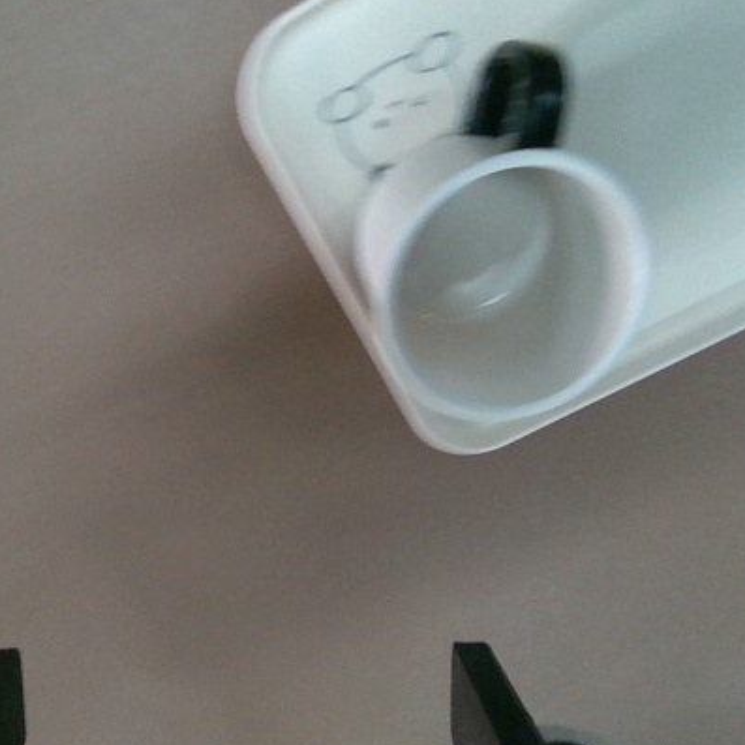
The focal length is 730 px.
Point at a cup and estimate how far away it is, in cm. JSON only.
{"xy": [500, 258], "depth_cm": 32.9}
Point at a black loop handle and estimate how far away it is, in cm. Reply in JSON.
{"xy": [520, 96], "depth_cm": 23.8}
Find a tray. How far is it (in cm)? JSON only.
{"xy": [721, 49], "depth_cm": 29.6}
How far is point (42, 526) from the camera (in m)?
0.379
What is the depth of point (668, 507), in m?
0.394
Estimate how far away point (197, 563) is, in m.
0.394
